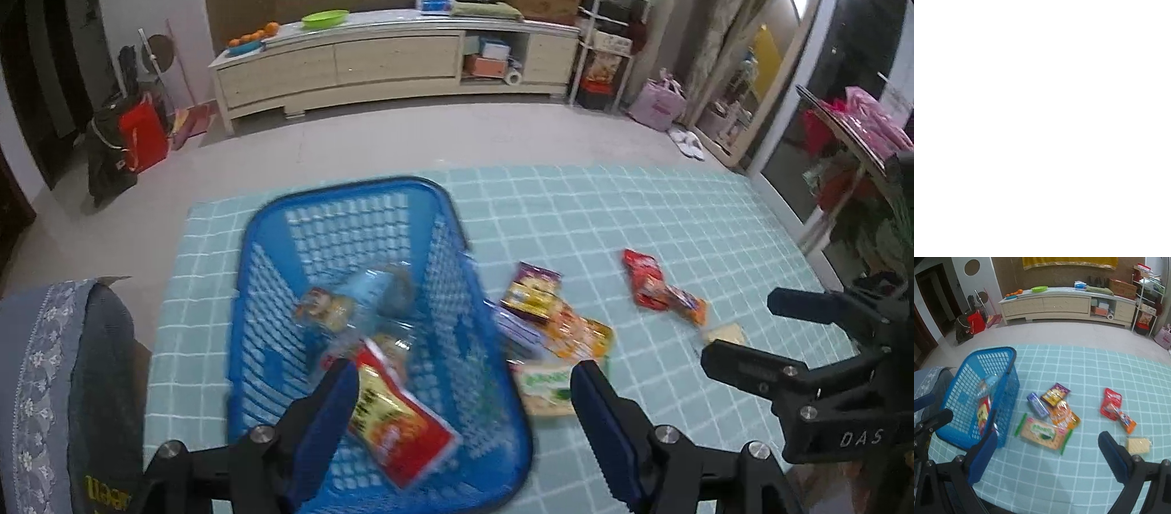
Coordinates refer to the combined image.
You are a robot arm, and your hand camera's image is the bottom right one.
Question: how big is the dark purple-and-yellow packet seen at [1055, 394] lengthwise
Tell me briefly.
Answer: About 2.7 inches.

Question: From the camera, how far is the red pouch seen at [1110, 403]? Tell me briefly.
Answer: Close to 11.7 inches.

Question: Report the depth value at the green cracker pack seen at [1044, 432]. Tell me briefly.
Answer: Depth: 11.3 inches.

